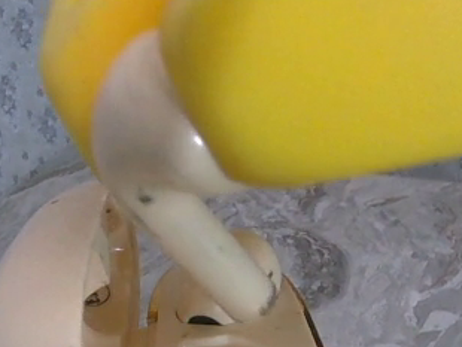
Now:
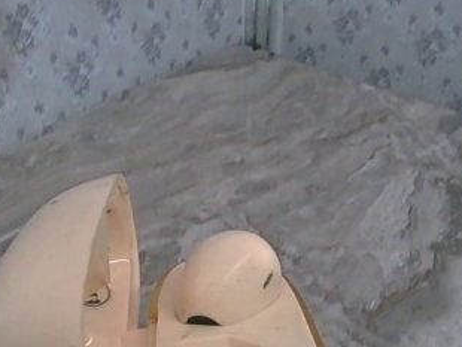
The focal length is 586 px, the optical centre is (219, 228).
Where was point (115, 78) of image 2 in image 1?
out of view
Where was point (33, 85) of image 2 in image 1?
out of view
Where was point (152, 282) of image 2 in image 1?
out of view
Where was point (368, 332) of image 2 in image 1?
out of view
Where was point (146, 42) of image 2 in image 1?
out of view
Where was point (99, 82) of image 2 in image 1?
out of view
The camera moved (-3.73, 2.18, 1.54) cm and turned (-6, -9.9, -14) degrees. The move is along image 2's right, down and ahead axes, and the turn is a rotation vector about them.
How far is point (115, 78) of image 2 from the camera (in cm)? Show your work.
Same point in image 1: out of view, so can't triangulate
Estimated depth ≈ 66.6 cm
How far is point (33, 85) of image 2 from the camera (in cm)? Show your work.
Same point in image 1: out of view, so can't triangulate
Estimated depth ≈ 58.2 cm
